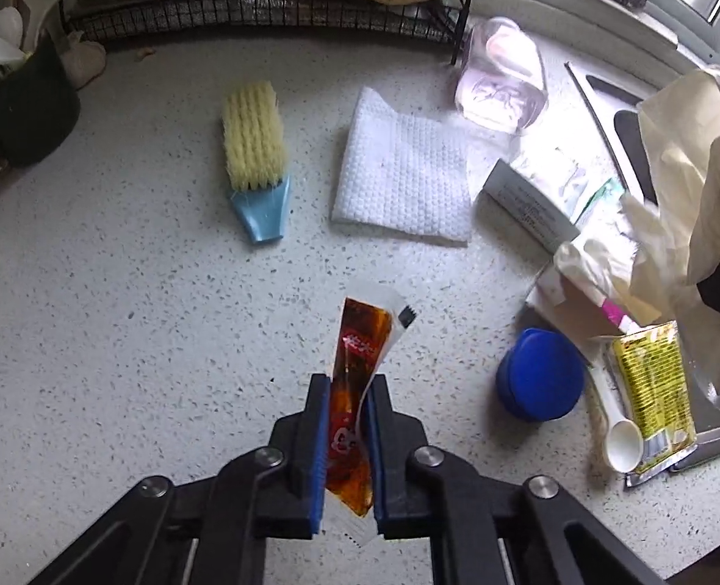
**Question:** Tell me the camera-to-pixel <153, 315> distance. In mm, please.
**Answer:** Pixel <153, 315> sits about 170 mm away.

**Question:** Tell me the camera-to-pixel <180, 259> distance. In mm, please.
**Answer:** Pixel <180, 259> sits about 183 mm away.

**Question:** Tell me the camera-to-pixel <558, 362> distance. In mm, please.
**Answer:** Pixel <558, 362> sits about 161 mm away.

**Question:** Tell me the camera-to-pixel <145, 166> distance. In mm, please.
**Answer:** Pixel <145, 166> sits about 204 mm away.

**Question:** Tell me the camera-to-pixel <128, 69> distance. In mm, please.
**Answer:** Pixel <128, 69> sits about 246 mm away.

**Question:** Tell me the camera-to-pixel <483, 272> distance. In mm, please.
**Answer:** Pixel <483, 272> sits about 198 mm away.

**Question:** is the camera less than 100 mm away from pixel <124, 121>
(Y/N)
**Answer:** N

